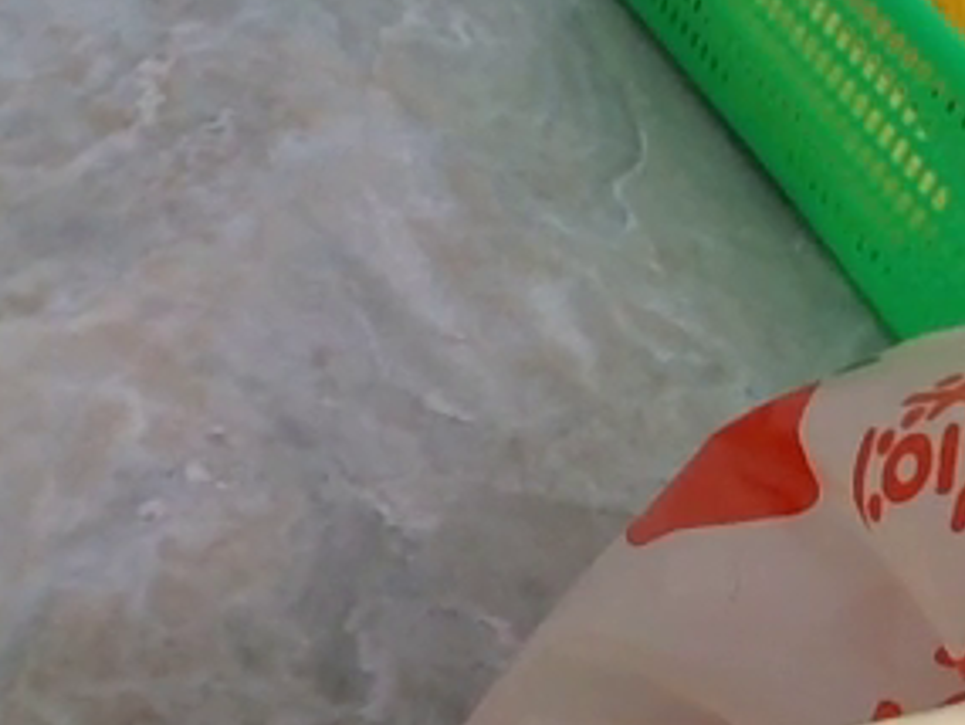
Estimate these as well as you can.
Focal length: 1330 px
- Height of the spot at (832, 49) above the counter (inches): 2.5
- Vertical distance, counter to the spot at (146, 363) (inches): 0.0
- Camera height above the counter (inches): 9.6
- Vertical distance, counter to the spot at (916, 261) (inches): 1.3
